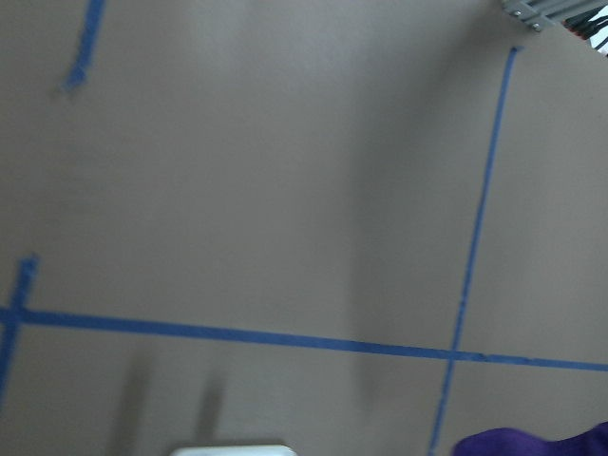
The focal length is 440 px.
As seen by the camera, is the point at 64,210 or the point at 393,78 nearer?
the point at 64,210

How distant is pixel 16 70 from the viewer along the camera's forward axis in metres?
0.277

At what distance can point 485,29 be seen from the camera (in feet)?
1.538

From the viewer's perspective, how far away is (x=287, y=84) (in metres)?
0.365

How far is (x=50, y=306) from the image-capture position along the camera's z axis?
0.293 metres

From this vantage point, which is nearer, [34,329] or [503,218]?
[34,329]

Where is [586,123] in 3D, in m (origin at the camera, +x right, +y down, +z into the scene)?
(0.361, -0.137, 0.563)

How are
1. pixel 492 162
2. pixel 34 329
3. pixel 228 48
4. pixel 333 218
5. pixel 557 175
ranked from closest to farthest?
pixel 34 329
pixel 228 48
pixel 333 218
pixel 492 162
pixel 557 175

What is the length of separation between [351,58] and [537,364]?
430mm

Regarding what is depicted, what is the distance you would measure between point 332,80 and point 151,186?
0.179 metres

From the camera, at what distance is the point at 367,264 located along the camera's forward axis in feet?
1.359

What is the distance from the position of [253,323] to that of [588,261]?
0.474 m

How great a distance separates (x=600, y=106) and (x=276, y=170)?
18.76 inches

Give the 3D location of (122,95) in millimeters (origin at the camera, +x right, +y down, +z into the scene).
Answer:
(-126, -94, 306)

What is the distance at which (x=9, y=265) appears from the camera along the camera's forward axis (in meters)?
0.281

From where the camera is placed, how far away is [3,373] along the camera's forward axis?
0.283 meters

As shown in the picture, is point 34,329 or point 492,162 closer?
point 34,329

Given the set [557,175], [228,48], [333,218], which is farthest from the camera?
[557,175]

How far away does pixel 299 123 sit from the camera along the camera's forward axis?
372mm

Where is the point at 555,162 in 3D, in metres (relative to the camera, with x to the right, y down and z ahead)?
(0.306, -0.083, 0.538)

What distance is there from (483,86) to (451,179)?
10.8 centimetres

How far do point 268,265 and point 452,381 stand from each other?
25.7 centimetres

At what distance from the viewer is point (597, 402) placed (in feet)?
2.021
